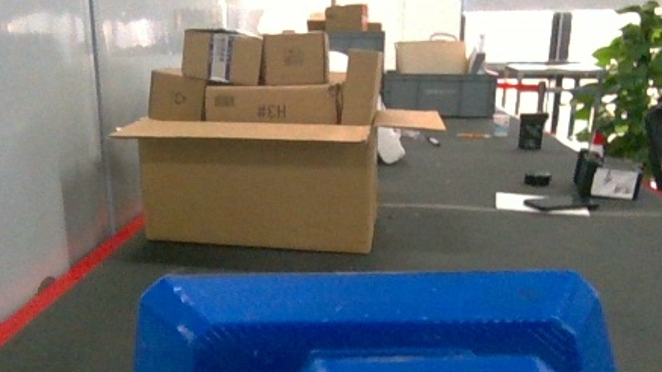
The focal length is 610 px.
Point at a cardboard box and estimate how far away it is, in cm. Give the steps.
Location: (221, 56)
Endpoints: (182, 51), (261, 60)
Size in pixels = √((261 - 182)² + (60 - 51)²) = 80 px
Actual size ≈ 15.0 cm
Depth = focal length · actual size / size in pixels = 610 · 15.0 / 80 = 114.4 cm
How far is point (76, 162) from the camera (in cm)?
115.4
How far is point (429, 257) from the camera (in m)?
1.17
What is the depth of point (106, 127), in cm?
128.5
